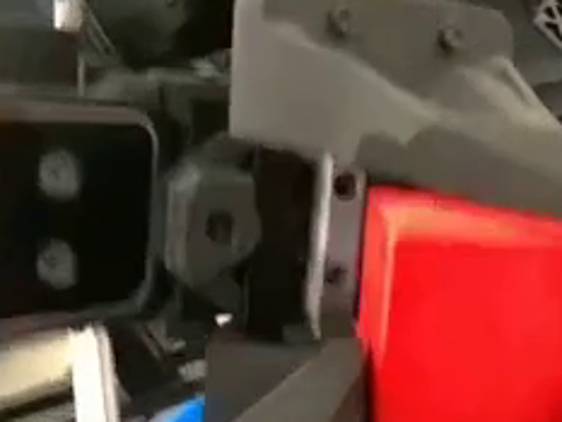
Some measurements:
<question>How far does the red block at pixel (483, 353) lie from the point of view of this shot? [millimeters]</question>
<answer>About 94 mm from the camera.</answer>
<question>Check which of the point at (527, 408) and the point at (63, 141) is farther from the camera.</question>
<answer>The point at (63, 141), it's more distant.</answer>
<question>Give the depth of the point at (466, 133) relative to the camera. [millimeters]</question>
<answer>116 mm from the camera.</answer>
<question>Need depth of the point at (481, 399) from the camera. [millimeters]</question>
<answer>Depth: 94 mm.</answer>
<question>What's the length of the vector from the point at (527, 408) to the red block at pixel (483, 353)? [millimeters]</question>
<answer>About 9 mm apart.</answer>
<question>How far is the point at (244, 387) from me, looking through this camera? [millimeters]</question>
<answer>Approximately 154 mm.</answer>
